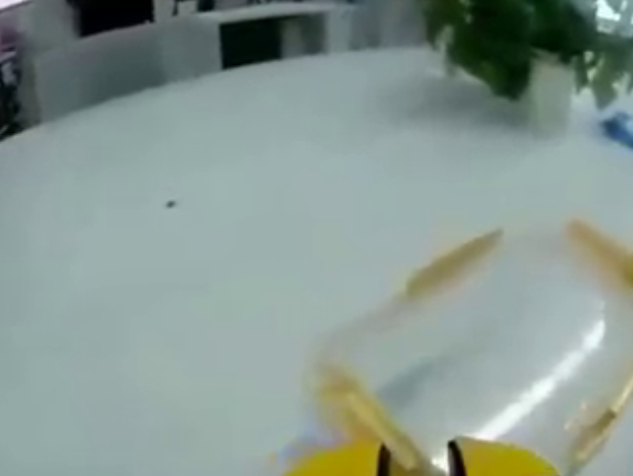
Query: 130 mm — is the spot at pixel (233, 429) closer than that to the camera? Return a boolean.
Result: false
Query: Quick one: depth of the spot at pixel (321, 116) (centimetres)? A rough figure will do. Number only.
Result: 65
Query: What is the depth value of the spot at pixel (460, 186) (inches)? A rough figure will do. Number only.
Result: 17
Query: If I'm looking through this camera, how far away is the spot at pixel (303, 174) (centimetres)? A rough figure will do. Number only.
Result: 48
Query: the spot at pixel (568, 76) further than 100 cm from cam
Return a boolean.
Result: false
